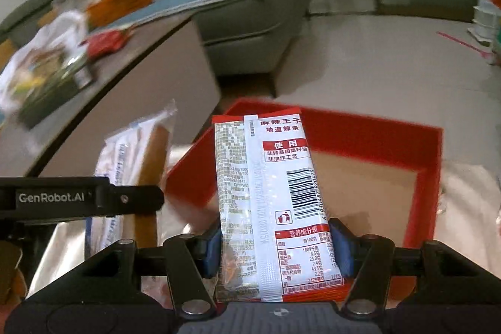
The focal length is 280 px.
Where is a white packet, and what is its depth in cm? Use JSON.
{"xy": [278, 248], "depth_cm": 11.9}
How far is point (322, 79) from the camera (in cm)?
102.5
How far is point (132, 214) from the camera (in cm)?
15.8
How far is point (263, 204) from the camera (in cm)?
13.1
